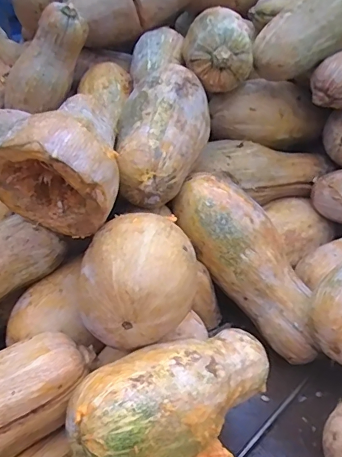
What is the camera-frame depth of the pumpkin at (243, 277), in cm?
63.2
